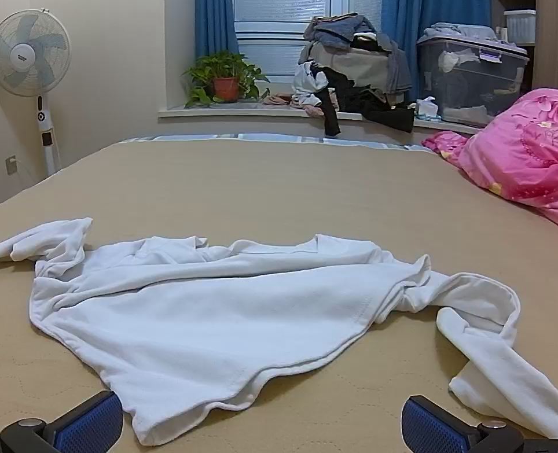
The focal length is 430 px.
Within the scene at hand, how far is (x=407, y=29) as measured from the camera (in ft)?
8.049

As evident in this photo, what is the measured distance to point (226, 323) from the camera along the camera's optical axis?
46.3cm

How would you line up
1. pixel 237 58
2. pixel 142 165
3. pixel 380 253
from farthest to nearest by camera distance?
pixel 237 58 → pixel 142 165 → pixel 380 253

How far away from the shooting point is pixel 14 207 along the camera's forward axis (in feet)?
2.938

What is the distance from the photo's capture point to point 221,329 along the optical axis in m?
0.449

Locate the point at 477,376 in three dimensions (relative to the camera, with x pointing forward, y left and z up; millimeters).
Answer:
(359, -189, -135)

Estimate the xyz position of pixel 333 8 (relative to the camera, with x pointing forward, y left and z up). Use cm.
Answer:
(260.7, -36.2, 145.9)

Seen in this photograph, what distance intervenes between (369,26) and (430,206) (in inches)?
69.28

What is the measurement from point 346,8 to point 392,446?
2830 mm

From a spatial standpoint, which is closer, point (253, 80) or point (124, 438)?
point (124, 438)

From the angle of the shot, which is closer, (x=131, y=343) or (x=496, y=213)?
(x=131, y=343)

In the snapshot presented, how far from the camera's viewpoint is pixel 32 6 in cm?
193.1

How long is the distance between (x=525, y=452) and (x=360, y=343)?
1.275 feet

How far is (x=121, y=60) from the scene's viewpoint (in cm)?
206.7

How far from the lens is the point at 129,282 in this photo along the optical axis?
51.7 centimetres

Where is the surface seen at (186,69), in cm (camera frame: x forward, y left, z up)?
(242.1, 53.5, 94.7)

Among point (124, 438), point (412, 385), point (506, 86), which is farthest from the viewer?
point (506, 86)

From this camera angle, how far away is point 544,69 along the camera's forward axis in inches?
74.31

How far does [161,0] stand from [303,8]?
101.5 cm

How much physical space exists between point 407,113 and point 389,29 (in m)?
0.793

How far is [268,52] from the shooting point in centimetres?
262.2

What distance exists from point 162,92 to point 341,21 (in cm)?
104.3
